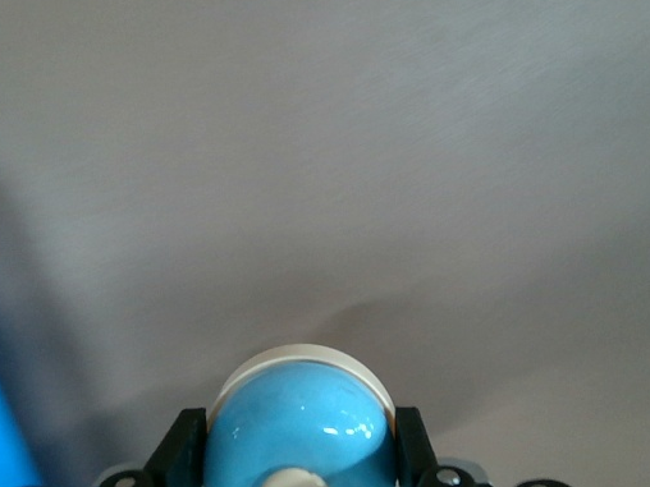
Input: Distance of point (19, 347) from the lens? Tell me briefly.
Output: The camera sees point (19, 347) at a depth of 20.9 centimetres.
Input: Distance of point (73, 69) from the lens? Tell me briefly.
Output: The camera sees point (73, 69) at a depth of 19.5 centimetres.
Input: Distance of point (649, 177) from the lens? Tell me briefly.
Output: The camera sees point (649, 177) at a depth of 19.2 centimetres.
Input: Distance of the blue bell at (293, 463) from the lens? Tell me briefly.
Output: The camera sees the blue bell at (293, 463) at a depth of 12.7 centimetres.
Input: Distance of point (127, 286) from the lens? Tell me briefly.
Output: The camera sees point (127, 286) at a depth of 20.4 centimetres.
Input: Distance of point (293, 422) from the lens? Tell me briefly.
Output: The camera sees point (293, 422) at a depth of 13.1 centimetres.
